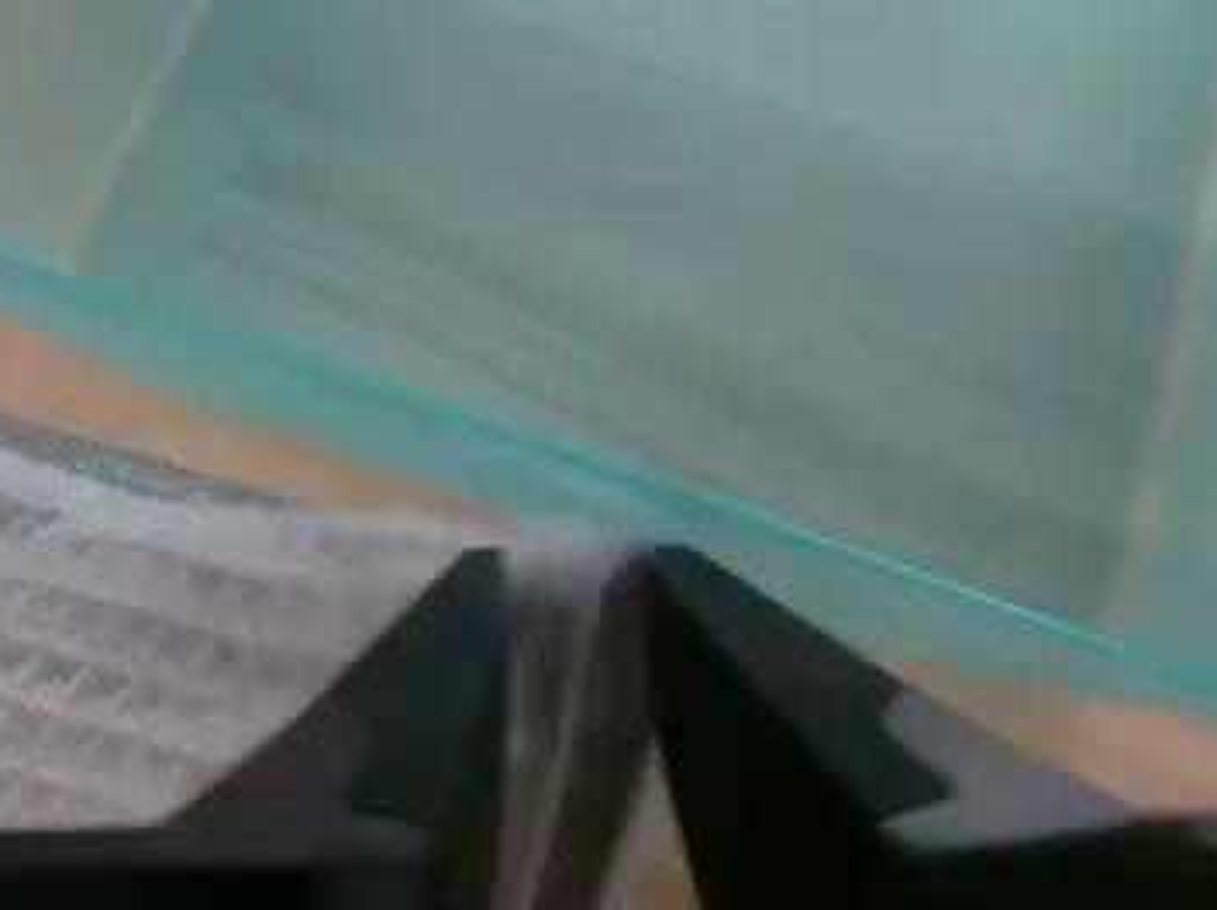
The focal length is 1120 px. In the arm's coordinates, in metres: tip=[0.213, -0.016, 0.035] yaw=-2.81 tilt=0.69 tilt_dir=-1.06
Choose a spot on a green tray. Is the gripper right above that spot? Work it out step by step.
Green tray: at (742, 160)
Going straight down, the gripper lands at: (605, 647)
Offset right in the image ≈ 0.025 m
Offset up in the image ≈ 0.077 m
Image right, in the arm's axes = (cos(yaw), sin(yaw)) = (cos(-2.81), sin(-2.81)) = (-0.946, -0.326)
Image up, in the arm's axes = (-sin(yaw), cos(yaw)) = (0.326, -0.946)
Move = offset right * image right + offset up * image up = 0.025 * (-0.946, -0.326) + 0.077 * (0.326, -0.946) = (0.001, -0.081) m
New position = tip + move = (0.213, -0.016) + (0.001, -0.081) = (0.214, -0.097) m
Length of the move = sqrt(0.001^2 + (-0.081)^2) = 0.081 m
Lined up (within 0.02 m)? 0.081 >= 0.02, so no
